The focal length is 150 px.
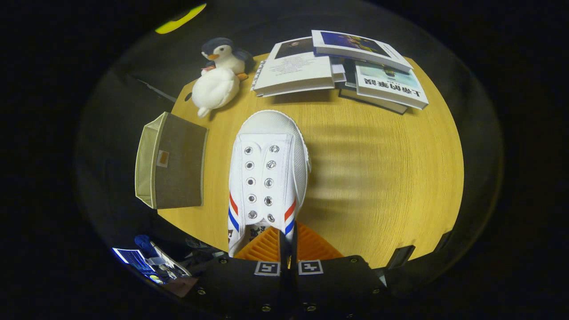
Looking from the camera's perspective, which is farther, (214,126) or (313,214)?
(214,126)

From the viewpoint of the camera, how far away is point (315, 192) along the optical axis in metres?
0.292

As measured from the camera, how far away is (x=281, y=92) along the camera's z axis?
261 millimetres

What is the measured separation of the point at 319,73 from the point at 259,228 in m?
0.275

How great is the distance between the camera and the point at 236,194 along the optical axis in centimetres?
12.4

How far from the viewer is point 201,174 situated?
0.374 metres

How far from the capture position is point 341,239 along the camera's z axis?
10.27 inches

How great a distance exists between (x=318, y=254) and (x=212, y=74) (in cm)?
47.0

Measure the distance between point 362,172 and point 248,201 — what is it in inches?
9.54

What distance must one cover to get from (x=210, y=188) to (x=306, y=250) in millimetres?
363

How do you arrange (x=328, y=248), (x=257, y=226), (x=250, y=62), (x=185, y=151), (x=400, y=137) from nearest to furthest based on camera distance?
(x=328, y=248) < (x=257, y=226) < (x=400, y=137) < (x=185, y=151) < (x=250, y=62)

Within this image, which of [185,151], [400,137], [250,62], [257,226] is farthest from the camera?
[250,62]

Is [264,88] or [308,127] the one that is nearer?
[264,88]

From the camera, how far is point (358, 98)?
26.8 centimetres

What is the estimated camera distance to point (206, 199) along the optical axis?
1.187ft

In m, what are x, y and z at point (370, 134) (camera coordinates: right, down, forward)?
(0.179, -0.079, 0.278)

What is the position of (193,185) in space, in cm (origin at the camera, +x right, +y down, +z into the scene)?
(-26.9, 6.4, 34.5)

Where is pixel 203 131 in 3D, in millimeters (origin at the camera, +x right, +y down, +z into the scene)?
(-261, -119, 380)

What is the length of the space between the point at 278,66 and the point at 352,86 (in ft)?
0.553

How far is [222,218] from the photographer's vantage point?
0.341 m

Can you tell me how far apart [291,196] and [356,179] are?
207mm

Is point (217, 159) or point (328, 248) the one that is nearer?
point (328, 248)

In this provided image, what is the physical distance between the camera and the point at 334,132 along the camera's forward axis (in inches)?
11.88
